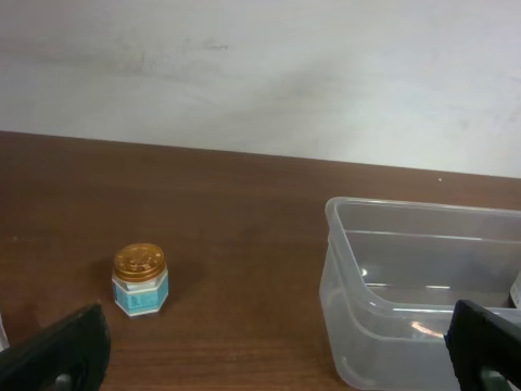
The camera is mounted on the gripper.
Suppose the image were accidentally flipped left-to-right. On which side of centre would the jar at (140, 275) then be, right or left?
right
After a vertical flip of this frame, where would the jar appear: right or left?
left
